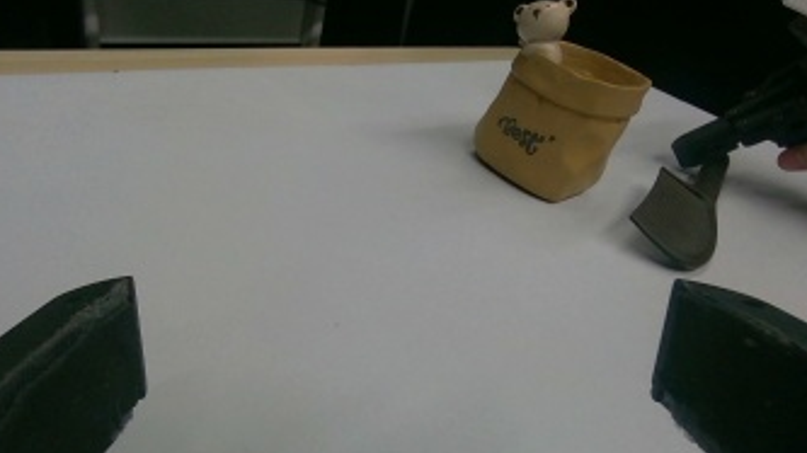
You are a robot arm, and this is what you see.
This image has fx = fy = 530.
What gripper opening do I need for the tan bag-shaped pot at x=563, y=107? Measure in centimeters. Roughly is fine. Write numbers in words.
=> Eight centimetres.
